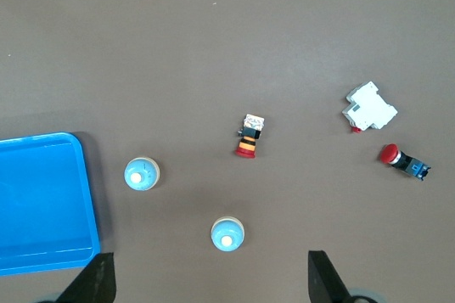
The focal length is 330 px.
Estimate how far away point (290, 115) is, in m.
0.607
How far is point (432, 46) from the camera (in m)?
0.580
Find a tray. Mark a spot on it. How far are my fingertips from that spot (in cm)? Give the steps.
Where the fingertips would meet: pixel (211, 257), depth ≈ 16.4 cm
Tray: pixel (27, 204), depth ≈ 64.8 cm
Ahead = object depth - fingertip depth = 64.8 - 16.4 = 48.4 cm
Right of the fingertips ≈ -39.7 cm
Down from the fingertips ≈ 7.4 cm
Straight-line distance = √(ahead² + right² + down²) = √(48.4² + (-39.7)² + 7.4²) = 63.0 cm
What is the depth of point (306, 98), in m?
0.602
